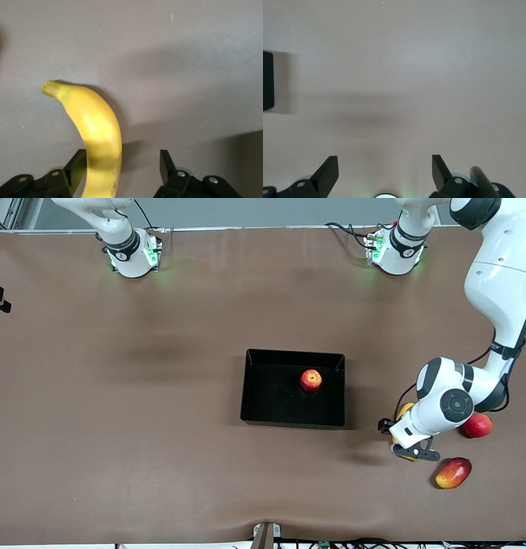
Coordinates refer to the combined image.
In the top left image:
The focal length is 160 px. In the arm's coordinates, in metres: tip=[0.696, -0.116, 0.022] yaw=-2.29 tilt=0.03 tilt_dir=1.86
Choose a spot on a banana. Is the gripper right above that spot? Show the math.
Banana: pixel (96, 123)
Spot straight below the gripper: (122, 161)
Gap right in the picture: about -0.023 m
Gap up in the picture: about 0.043 m
Picture right, in the arm's axes = (cos(yaw), sin(yaw)) = (cos(-2.29), sin(-2.29)) = (-0.659, -0.752)
Picture up, in the arm's axes = (-sin(yaw), cos(yaw)) = (0.752, -0.659)
Move = gap right * picture right + gap up * picture up = -0.023 * (-0.659, -0.752) + 0.043 * (0.752, -0.659) = (0.047, -0.011) m
New position = tip + move = (0.696, -0.116) + (0.047, -0.011) = (0.743, -0.127) m
Distance to move = sqrt(0.047^2 + (-0.011)^2) = 0.048 m
Lined up (within 0.02 m)? 0.048 >= 0.02, so no
